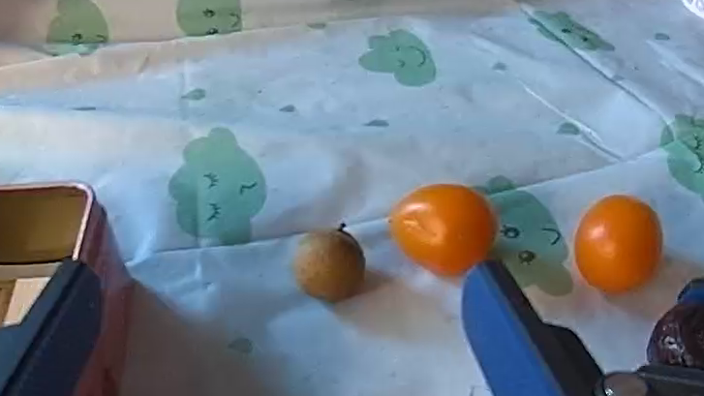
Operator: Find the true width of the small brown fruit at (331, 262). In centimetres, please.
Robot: around 2.6 cm
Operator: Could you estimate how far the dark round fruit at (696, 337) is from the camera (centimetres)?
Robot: around 13.4 cm
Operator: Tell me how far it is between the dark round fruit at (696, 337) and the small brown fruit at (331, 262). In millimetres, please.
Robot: around 125 mm
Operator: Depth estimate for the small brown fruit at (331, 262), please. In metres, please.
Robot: around 0.200 m
